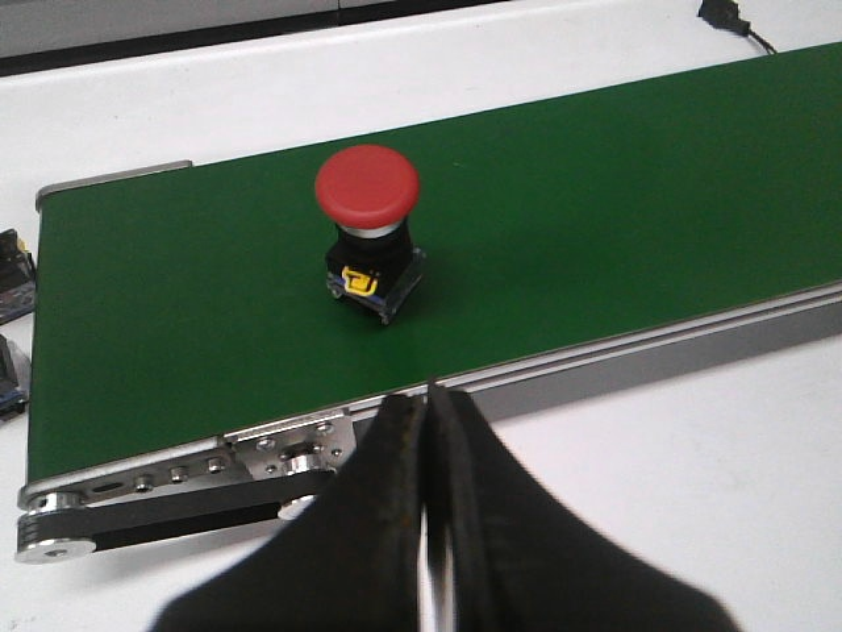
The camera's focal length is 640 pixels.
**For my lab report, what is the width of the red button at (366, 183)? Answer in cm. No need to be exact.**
The red button at (366, 183) is roughly 4cm across.

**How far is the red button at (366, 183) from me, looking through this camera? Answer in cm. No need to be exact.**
The range from the camera to the red button at (366, 183) is 23cm.

